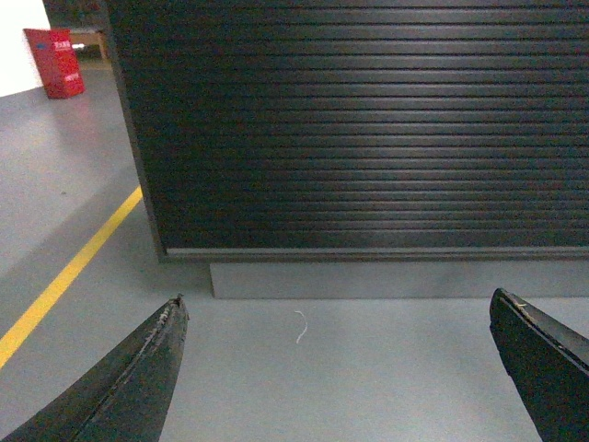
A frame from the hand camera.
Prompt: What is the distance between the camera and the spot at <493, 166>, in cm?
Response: 70.1 cm

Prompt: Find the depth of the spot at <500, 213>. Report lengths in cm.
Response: 74.9 cm

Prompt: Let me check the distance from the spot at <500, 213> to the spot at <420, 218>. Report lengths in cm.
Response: 16.3 cm

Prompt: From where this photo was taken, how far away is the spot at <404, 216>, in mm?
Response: 748 mm

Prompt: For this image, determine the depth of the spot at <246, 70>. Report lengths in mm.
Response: 627 mm

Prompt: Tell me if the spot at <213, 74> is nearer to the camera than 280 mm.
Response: nope

